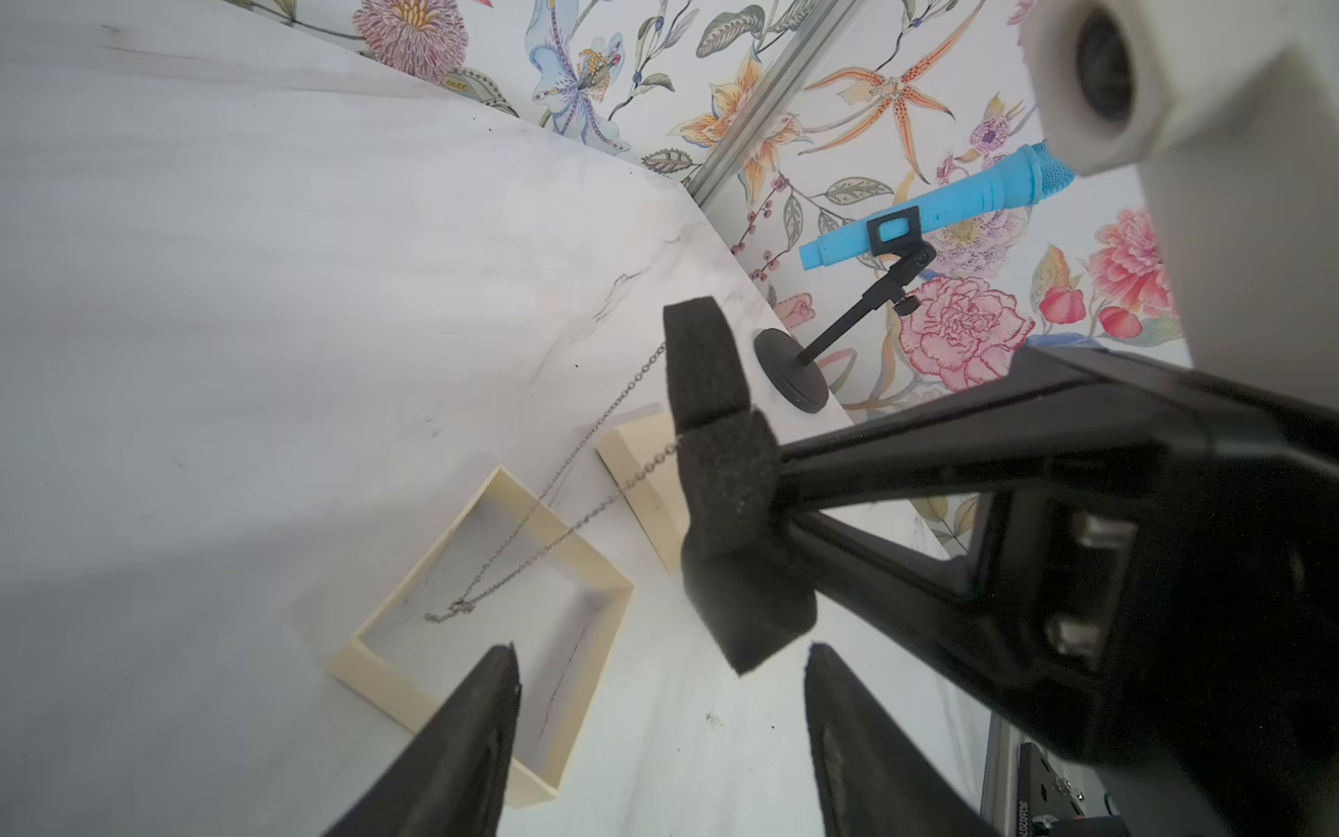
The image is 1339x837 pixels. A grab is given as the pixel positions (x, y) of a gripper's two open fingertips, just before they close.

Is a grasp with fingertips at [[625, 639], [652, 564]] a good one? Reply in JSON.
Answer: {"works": false, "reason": "slips"}

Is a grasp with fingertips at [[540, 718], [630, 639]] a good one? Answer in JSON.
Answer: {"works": false, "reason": "slips"}

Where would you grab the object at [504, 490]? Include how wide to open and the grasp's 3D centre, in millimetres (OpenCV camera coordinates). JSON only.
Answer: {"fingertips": [[434, 494], [477, 555]], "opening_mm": 32, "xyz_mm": [-93, 49, 211]}

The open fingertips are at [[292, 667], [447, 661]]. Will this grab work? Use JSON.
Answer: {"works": true}

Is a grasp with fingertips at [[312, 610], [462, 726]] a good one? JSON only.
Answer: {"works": true}

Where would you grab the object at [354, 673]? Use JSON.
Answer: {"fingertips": [[303, 633], [425, 635]]}

